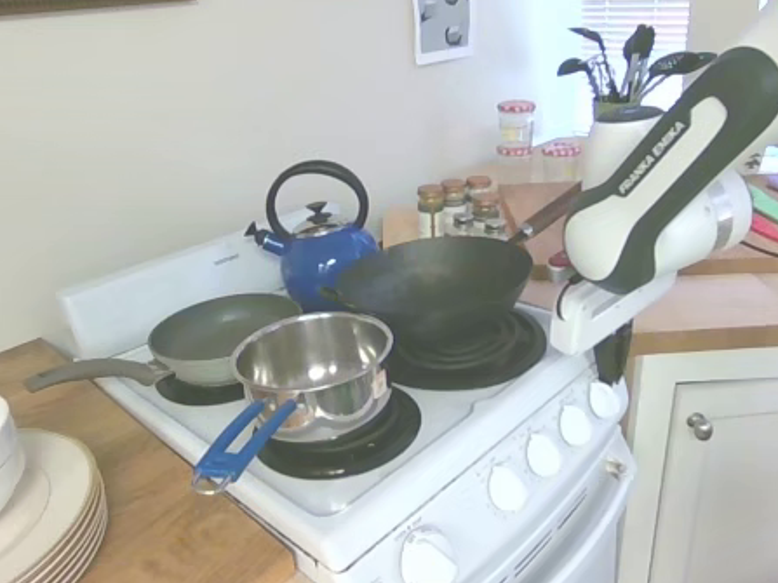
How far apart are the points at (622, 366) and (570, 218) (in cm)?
30.0
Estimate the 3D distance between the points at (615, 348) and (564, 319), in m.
0.119
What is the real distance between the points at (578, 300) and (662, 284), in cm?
15.9
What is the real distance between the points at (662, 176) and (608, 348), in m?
0.337
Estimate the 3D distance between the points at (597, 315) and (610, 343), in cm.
7.5
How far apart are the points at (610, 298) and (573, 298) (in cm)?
5.7
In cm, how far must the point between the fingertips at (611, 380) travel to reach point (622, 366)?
2.8
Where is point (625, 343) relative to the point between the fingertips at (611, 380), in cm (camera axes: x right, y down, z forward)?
0.6, -5.0, -3.2
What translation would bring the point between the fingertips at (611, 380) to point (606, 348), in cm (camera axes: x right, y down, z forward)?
-2.0, -4.5, -4.1
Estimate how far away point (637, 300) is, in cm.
79.4
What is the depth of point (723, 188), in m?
0.611
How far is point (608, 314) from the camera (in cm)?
76.3
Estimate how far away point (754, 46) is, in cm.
46.3
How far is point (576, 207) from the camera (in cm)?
62.0
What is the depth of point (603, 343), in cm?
81.8
